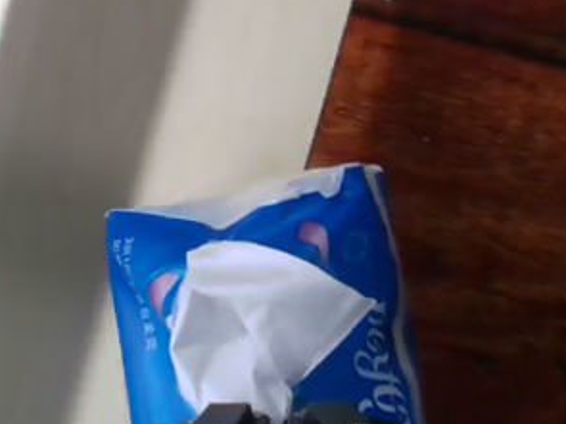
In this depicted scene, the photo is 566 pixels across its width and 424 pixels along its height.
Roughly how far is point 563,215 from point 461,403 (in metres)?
0.14

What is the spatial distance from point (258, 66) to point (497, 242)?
29.8 cm

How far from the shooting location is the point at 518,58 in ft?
1.89

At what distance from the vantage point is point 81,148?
0.35 m

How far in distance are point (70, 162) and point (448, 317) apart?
32.3 cm

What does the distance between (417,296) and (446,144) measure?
10.5 centimetres

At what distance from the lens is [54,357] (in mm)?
356

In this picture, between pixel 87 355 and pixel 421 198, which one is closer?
pixel 87 355

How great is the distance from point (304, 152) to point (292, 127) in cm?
1.1

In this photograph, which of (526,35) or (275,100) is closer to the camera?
(275,100)

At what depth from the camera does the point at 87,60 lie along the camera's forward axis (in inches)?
13.74

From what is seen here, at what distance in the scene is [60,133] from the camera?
0.35 metres

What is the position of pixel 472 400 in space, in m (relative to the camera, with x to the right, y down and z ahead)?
(0.128, 0.127, 0.590)

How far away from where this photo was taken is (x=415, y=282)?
593mm

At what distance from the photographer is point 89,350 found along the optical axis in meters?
0.35

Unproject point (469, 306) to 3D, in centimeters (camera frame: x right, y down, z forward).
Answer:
(12.6, 6.3, 58.8)

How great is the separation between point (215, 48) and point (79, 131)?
6.5 centimetres

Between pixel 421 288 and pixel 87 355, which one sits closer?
pixel 87 355

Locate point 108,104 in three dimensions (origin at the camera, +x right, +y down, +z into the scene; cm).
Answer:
(-7.0, -4.3, 34.9)

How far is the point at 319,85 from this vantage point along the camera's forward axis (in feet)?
1.11

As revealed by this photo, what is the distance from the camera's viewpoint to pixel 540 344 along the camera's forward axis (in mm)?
583
